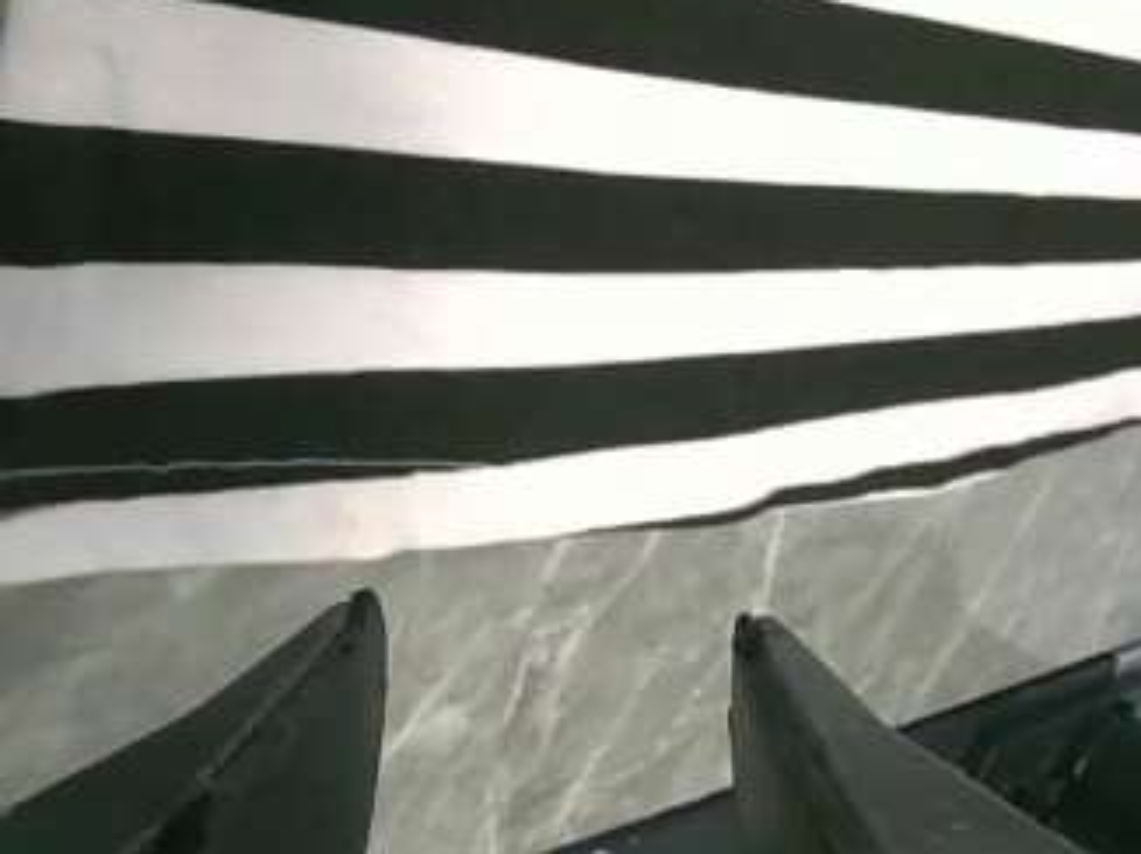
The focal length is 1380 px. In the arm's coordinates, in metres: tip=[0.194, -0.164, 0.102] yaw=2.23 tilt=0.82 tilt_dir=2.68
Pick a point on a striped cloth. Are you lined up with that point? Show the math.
Striped cloth: at (603, 78)
Going straight down, the gripper lands at: (145, 351)
Gap right in the picture ≈ 0.092 m
Gap up in the picture ≈ 0.025 m
Picture right, in the arm's axes = (cos(yaw), sin(yaw)) = (cos(2.23), sin(2.23)) = (-0.612, 0.790)
Picture up, in the arm's axes = (-sin(yaw), cos(yaw)) = (-0.790, -0.612)
Move = gap right × picture right + gap up × picture up = 0.092 × (-0.612, 0.790) + 0.025 × (-0.790, -0.612) = (-0.076, 0.057) m
Target = tip + move = (0.194, -0.164) + (-0.076, 0.057) = (0.118, -0.107) m
Distance to move = √((-0.076)² + 0.057²) = 0.095 m
Lined up (within 0.02 m)? 0.095 ≥ 0.02, so no
